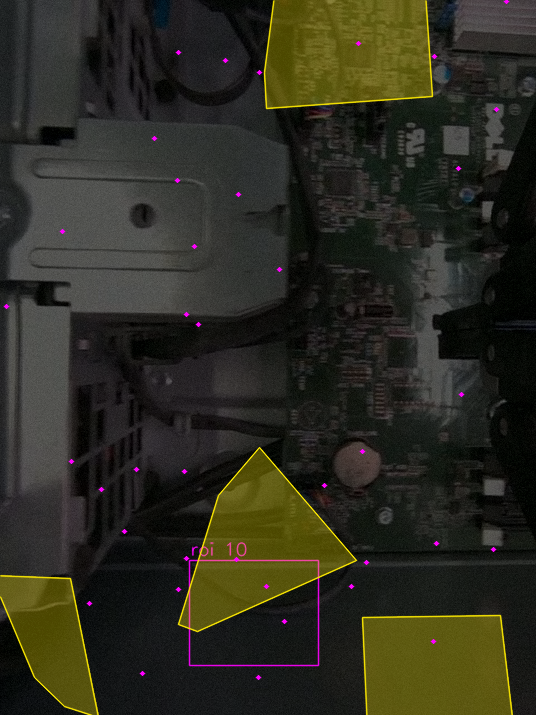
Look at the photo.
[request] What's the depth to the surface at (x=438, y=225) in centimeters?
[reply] 19.8 centimetres
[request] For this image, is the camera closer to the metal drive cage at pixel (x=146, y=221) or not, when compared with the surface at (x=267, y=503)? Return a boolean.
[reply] true
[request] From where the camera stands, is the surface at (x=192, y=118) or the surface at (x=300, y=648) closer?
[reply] the surface at (x=300, y=648)
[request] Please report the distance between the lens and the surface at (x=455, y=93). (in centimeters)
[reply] 19.9 centimetres
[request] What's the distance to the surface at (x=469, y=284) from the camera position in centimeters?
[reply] 19.9 centimetres
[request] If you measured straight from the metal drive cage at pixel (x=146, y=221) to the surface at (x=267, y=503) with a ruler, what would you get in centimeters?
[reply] 14.5 centimetres
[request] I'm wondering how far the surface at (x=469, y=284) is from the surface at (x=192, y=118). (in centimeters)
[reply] 14.8 centimetres
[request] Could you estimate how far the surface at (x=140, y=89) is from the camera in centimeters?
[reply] 17.4 centimetres
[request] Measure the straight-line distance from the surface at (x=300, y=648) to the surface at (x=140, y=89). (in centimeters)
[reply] 20.8 centimetres
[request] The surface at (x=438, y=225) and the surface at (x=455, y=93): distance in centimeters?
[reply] 6.1 centimetres
